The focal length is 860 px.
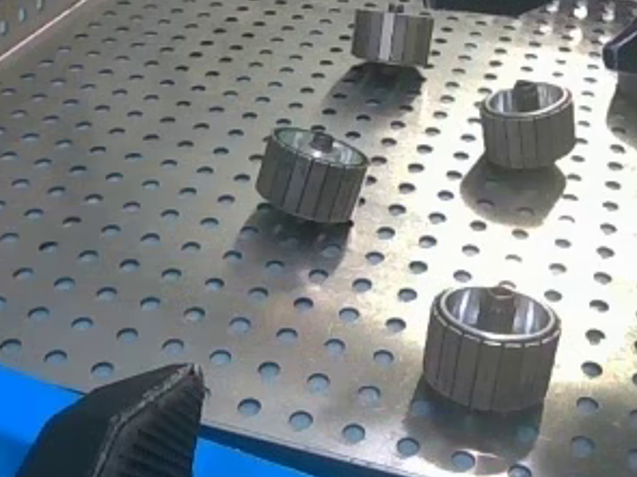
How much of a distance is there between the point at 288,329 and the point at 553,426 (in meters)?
0.09

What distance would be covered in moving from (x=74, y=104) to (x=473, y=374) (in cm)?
22.7

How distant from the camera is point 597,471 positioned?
216 mm

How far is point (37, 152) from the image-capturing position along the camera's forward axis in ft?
1.12

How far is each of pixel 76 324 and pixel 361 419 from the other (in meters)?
0.10

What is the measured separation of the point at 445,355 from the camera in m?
0.23

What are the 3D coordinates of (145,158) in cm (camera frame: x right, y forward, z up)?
(-6.7, 34.0, 3.0)

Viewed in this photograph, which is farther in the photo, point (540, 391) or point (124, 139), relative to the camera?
point (124, 139)

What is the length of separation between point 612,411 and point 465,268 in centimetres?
7.2

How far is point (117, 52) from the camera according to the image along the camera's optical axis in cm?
41.4

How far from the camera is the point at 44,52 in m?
0.41

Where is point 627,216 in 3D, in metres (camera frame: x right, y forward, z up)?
(0.114, 0.311, 0.008)

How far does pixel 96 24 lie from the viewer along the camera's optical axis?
44.2cm

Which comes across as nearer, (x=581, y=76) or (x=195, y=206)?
(x=195, y=206)

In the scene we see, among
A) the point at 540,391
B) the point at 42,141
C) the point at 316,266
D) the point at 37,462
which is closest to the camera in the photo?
the point at 37,462

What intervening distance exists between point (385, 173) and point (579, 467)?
0.491 ft

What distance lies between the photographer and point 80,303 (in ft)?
0.89

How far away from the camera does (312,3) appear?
46.9 centimetres

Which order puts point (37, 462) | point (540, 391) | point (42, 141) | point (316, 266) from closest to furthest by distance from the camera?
point (37, 462)
point (540, 391)
point (316, 266)
point (42, 141)

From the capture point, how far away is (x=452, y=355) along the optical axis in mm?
231

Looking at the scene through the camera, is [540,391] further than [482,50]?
No

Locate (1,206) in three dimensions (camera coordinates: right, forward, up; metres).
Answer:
(-0.115, 0.316, 0.011)

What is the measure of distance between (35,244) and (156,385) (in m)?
0.22
